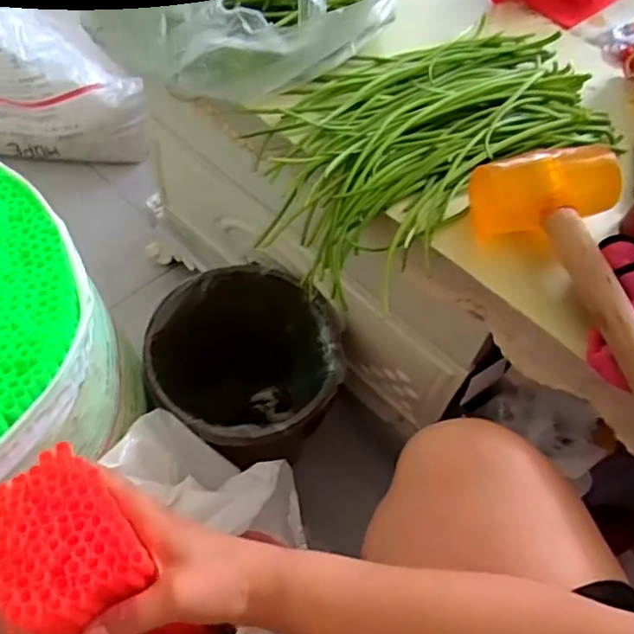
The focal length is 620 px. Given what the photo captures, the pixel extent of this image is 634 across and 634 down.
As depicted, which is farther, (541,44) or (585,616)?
(541,44)

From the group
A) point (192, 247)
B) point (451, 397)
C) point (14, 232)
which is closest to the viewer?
point (14, 232)

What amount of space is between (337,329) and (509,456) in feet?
1.133

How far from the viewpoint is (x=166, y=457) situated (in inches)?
22.75

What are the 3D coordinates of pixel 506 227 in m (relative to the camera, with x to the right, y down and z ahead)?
(0.163, -0.077, 0.534)

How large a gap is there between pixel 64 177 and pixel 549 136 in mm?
940

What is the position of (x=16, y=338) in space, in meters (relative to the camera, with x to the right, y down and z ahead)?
(-0.202, 0.015, 0.416)

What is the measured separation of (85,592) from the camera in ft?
1.092

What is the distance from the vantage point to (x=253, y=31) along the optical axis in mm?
526

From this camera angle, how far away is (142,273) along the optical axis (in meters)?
1.078

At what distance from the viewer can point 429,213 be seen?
54.5 centimetres

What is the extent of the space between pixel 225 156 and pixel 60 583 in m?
0.599

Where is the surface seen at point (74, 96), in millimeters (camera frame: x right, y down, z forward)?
(-463, -422, 1175)

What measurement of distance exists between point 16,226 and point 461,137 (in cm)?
38.8

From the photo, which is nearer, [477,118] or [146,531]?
[146,531]

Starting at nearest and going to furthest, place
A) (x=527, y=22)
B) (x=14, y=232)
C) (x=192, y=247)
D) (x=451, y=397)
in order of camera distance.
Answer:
(x=14, y=232) → (x=451, y=397) → (x=527, y=22) → (x=192, y=247)

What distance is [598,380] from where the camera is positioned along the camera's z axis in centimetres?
47.0

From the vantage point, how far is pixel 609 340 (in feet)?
1.519

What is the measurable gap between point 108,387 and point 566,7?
0.725 m

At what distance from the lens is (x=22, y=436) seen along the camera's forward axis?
0.408 m

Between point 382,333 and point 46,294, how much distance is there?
0.404 meters

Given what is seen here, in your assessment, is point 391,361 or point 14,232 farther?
point 391,361

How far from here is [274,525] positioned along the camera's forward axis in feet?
2.057
